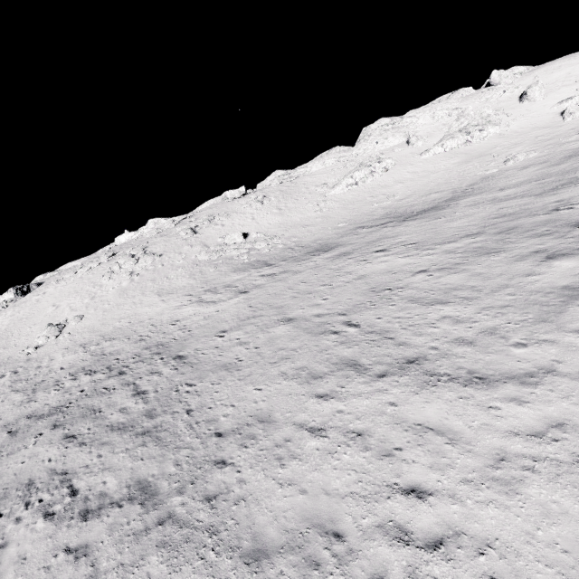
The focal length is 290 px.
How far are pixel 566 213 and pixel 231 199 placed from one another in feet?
157

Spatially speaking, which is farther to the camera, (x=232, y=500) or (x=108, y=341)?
(x=108, y=341)

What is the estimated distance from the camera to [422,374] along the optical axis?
10.4 m

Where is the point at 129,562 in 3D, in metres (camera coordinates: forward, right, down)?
(7.37, -4.07, 6.94)

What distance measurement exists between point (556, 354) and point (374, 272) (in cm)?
1066

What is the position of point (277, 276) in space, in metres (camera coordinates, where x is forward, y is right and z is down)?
(25.08, -1.06, -1.14)

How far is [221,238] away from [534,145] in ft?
136

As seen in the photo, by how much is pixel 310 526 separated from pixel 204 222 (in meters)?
42.4

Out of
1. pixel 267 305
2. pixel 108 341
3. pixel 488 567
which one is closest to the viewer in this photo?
pixel 488 567

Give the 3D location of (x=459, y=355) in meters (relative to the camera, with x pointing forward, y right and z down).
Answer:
(10.77, 6.31, 2.44)

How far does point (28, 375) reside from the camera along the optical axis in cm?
2219

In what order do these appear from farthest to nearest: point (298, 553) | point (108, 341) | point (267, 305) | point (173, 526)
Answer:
point (108, 341)
point (267, 305)
point (173, 526)
point (298, 553)

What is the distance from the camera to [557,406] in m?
8.05

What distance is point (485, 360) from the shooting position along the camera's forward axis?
10203mm

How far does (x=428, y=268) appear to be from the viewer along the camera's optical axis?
17.2 m

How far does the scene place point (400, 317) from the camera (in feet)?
45.4

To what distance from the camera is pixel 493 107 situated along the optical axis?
4978 centimetres

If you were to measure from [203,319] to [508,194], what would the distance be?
27375 millimetres

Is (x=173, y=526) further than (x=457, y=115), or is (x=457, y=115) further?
(x=457, y=115)

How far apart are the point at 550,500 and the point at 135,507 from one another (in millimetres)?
10783

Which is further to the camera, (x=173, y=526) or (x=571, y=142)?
(x=571, y=142)

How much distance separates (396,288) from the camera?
16.4m

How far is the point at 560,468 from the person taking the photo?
677 centimetres
